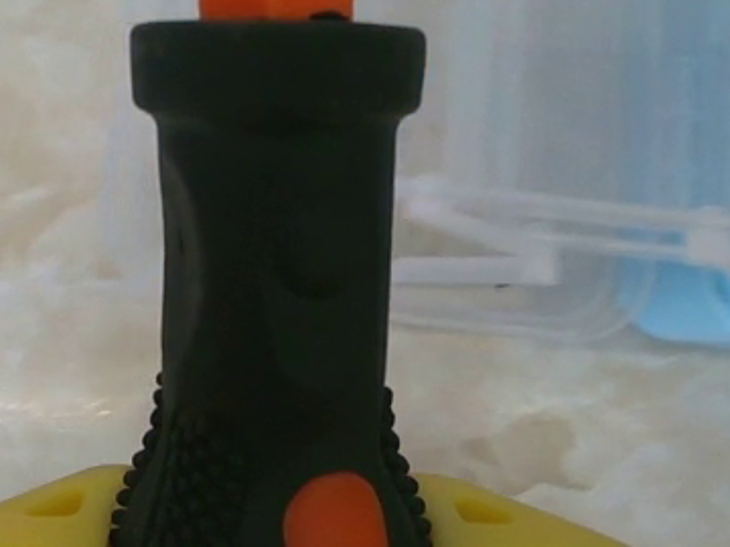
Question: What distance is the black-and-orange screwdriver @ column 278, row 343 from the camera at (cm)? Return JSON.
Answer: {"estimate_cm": 7.4}

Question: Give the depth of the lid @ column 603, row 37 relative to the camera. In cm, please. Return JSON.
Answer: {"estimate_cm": 30.8}

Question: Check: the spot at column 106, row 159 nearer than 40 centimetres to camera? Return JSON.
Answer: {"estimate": true}

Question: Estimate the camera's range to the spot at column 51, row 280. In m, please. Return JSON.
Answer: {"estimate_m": 0.259}

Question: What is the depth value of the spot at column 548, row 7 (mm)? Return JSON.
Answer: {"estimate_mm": 305}

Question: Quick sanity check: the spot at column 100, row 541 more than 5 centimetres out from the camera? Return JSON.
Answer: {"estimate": true}

